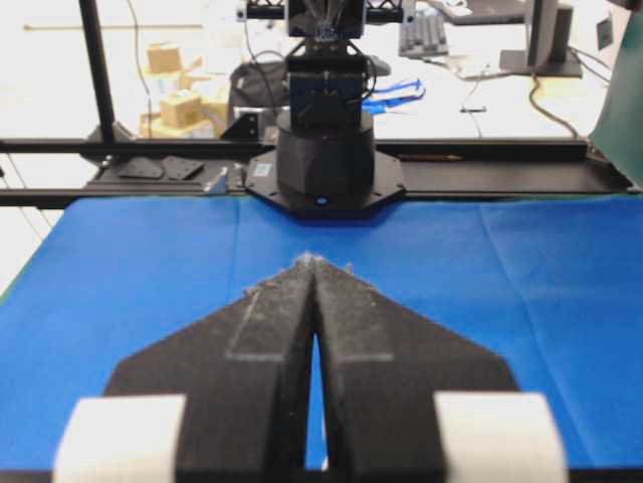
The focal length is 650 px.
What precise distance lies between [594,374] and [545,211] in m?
0.282

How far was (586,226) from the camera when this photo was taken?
0.747 meters

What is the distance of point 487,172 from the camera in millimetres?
891

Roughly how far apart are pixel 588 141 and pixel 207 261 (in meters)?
0.599

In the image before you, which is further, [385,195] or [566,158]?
[566,158]

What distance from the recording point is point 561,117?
1.123 m

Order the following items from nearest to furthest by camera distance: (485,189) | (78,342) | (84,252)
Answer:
(78,342) < (84,252) < (485,189)

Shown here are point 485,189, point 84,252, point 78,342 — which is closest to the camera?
point 78,342

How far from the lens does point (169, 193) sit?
32.35 inches

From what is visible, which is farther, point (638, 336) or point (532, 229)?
point (532, 229)

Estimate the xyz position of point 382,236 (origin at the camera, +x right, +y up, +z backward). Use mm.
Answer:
(72, 17, -727)

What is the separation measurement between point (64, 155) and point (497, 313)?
66.5 cm

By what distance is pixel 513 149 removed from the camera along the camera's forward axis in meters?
0.934

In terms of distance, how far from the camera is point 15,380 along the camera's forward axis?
532 mm

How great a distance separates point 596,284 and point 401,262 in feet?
0.638

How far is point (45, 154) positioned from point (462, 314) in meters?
0.666

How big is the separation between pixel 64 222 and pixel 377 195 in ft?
1.196

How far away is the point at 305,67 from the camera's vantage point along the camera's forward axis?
0.704 metres

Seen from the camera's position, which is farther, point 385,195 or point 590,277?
point 385,195

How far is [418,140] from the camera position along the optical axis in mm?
943

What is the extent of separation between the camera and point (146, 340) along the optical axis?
57.7 centimetres

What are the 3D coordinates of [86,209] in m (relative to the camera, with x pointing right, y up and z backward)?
(-0.275, 0.050, -0.780)

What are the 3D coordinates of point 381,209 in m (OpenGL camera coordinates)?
(0.076, 0.050, -0.779)
